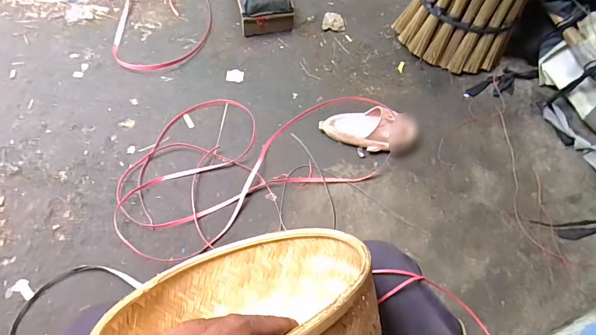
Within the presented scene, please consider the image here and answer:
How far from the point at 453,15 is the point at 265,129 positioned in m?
0.628

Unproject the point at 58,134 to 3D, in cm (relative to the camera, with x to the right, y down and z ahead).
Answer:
(-65.4, -9.0, 100.6)

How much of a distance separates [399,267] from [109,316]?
0.313 m

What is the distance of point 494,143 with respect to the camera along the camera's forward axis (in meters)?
1.069

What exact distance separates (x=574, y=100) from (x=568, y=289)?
1.662 feet

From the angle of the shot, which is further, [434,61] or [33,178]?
[434,61]

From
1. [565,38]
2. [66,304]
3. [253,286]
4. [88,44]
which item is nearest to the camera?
[253,286]

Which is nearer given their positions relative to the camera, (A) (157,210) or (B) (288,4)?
(A) (157,210)

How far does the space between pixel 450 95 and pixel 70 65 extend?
3.834 feet

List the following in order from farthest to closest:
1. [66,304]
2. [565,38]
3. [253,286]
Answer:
1. [565,38]
2. [66,304]
3. [253,286]

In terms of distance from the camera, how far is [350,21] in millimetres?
1303

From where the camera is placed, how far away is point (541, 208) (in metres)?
0.984

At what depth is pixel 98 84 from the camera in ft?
3.635

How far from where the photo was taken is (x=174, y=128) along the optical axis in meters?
1.043

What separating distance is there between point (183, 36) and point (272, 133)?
0.490 meters

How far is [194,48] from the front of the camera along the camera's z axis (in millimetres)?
1201

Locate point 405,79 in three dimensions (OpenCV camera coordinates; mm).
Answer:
(344, -281, 1194)

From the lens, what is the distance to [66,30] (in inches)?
47.65

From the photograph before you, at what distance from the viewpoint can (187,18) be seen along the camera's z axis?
1268mm

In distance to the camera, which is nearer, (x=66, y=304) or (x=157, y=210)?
(x=66, y=304)

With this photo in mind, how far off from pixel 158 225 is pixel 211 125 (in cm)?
32.0

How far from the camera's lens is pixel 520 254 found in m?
0.921

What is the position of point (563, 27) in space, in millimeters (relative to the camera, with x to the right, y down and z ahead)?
(722, -381, 1017)
